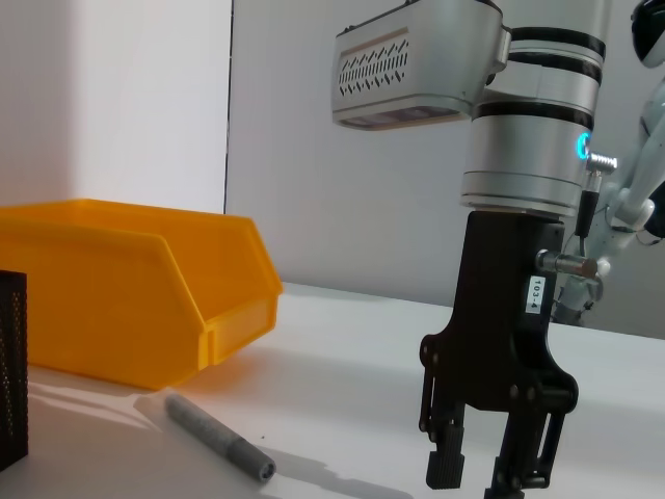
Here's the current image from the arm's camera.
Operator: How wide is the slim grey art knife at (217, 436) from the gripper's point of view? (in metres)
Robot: 0.016 metres
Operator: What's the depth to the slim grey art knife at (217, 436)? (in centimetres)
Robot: 39.0 centimetres
